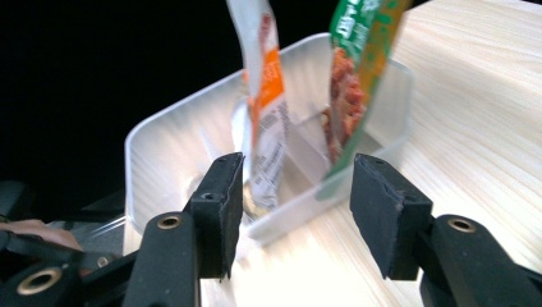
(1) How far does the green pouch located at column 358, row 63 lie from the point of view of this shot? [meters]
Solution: 0.210
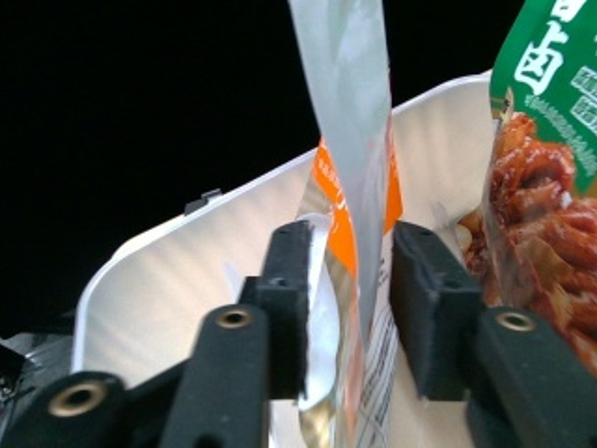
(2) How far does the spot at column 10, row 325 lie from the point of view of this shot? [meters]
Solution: 1.065
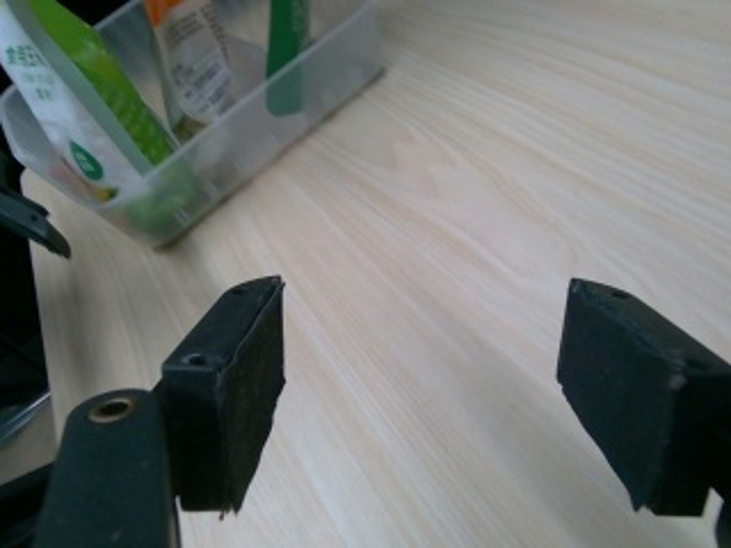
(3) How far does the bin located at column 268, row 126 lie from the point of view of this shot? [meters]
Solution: 0.320
